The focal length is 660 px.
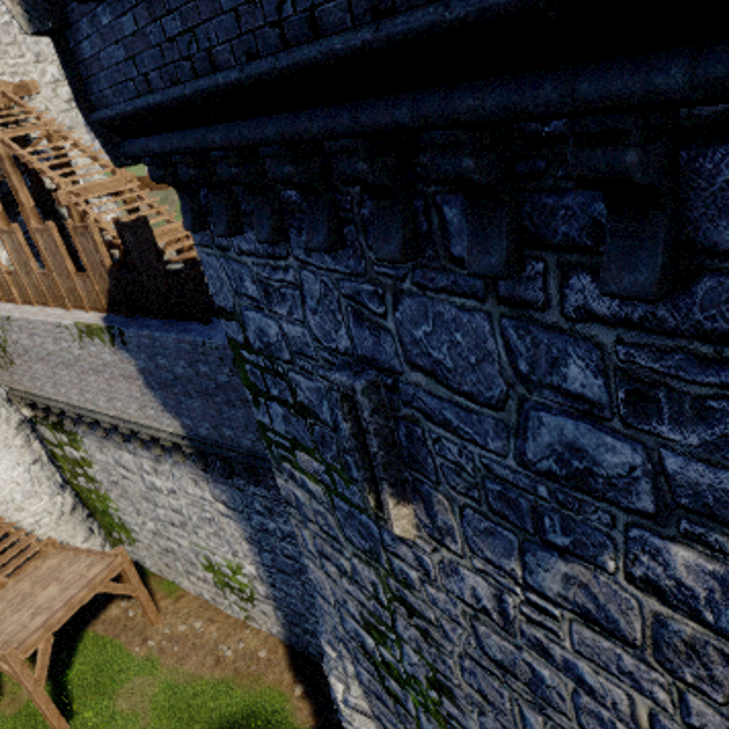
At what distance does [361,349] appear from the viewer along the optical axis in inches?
237

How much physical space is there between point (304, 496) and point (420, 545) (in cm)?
292

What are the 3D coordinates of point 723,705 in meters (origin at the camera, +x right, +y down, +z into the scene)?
(2.29, 2.17, 3.75)

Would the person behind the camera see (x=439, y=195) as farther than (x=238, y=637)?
No

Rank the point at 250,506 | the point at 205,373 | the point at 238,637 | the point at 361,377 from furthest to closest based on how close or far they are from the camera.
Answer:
the point at 238,637 → the point at 250,506 → the point at 205,373 → the point at 361,377

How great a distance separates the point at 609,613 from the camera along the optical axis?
4.39 meters

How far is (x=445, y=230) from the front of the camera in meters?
4.39

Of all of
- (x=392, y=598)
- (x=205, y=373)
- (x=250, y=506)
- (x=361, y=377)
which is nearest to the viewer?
(x=361, y=377)

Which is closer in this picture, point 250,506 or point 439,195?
point 439,195

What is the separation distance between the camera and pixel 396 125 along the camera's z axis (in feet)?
12.3

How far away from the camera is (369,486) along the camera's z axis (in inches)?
263

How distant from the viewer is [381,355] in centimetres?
574

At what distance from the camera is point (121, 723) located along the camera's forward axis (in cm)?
1766

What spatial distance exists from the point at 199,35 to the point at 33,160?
1444 cm

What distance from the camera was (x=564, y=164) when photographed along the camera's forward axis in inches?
134

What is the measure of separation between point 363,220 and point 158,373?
1099 cm

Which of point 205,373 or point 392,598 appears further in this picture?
point 205,373

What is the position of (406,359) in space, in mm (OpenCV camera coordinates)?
(364, -16, 5418)

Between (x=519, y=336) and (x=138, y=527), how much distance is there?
2073 cm

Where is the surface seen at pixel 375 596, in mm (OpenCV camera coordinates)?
(163, 3089, 8358)

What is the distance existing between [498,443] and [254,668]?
54.0 ft

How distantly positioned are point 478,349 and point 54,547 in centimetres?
2048

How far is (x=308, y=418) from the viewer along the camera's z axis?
780 cm
